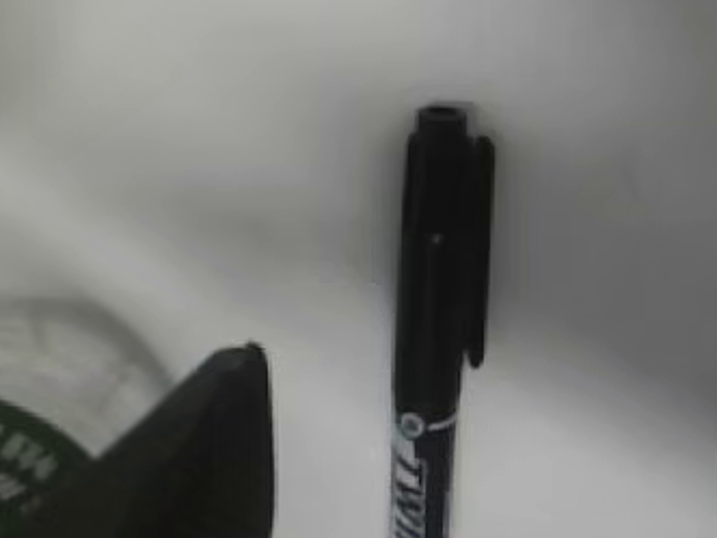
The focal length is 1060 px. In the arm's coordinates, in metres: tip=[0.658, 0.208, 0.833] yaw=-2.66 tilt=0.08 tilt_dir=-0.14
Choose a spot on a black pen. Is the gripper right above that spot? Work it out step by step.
Black pen: at (445, 204)
Going straight down, the gripper lands at: (514, 220)
Gap right in the picture: about -0.010 m
Gap up in the picture: about 0.006 m
Picture right, in the arm's axes = (cos(yaw), sin(yaw)) = (cos(-2.66), sin(-2.66)) = (-0.886, -0.463)
Picture up, in the arm's axes = (-sin(yaw), cos(yaw)) = (0.463, -0.886)
Move = gap right * picture right + gap up * picture up = -0.010 * (-0.886, -0.463) + 0.006 * (0.463, -0.886) = (0.012, -0.001) m
Goal = tip + move = (0.658, 0.208) + (0.012, -0.001) = (0.670, 0.207) m
Distance to move = sqrt(0.012^2 + (-0.001)^2) = 0.012 m
Lined up (within 0.02 m)? 0.012 < 0.02, so yes
